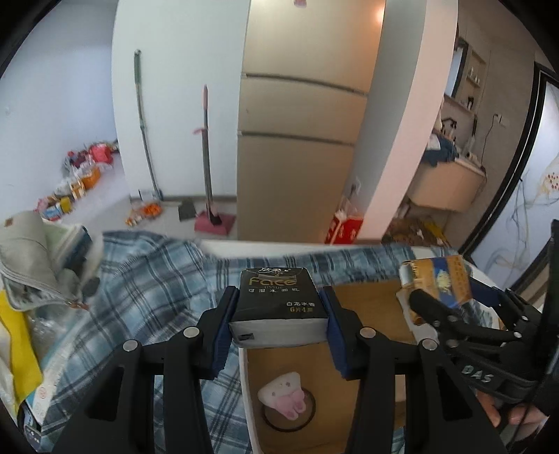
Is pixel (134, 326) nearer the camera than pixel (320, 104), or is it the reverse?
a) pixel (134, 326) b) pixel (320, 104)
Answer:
a
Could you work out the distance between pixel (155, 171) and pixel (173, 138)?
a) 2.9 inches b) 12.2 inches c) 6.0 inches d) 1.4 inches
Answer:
b
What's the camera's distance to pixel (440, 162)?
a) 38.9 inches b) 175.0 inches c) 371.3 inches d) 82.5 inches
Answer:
a
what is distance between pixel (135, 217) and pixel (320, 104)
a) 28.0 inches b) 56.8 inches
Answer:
b
